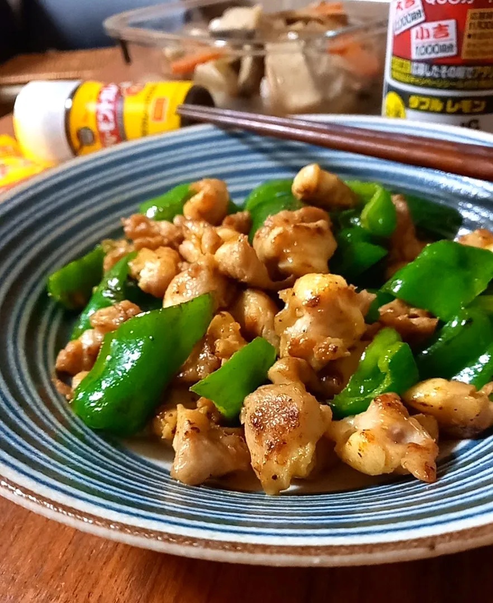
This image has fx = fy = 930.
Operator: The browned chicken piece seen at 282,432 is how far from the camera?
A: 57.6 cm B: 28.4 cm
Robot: B
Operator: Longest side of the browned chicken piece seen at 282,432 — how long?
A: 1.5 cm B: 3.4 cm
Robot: B
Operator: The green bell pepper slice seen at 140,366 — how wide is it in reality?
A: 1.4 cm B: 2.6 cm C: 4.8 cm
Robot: B
